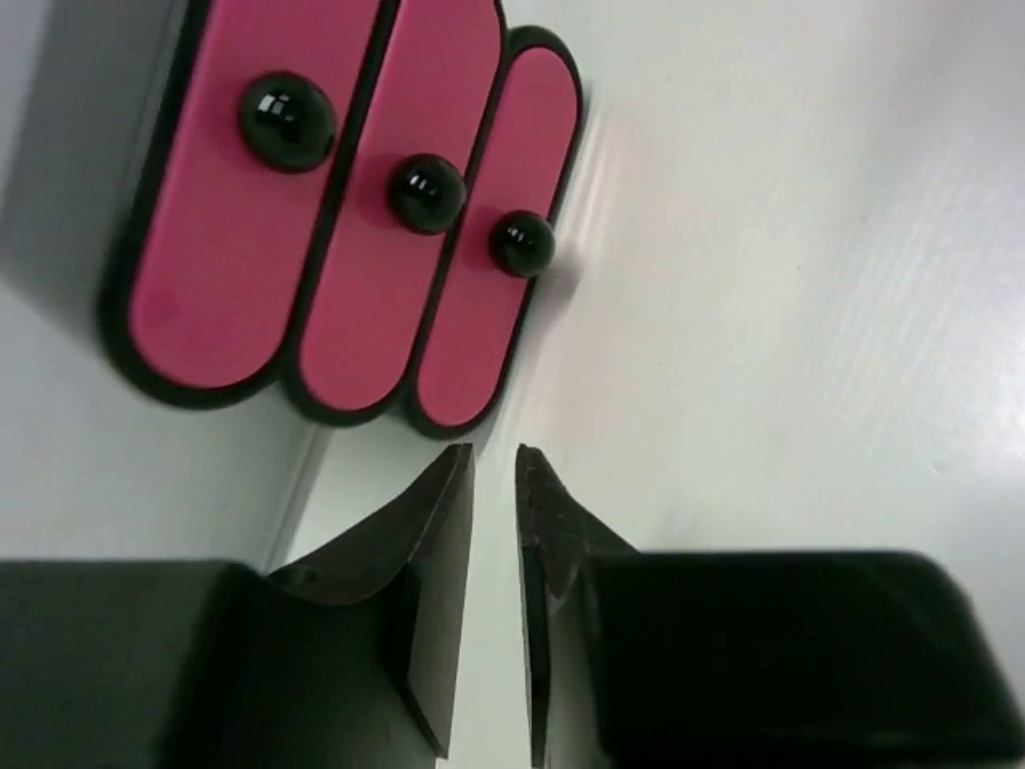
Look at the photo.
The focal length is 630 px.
the dark knob seen at column 285, row 116 measured width:
2.8 centimeters
sensor-to-dark knob seen at column 285, row 116 distance:
19.0 centimeters
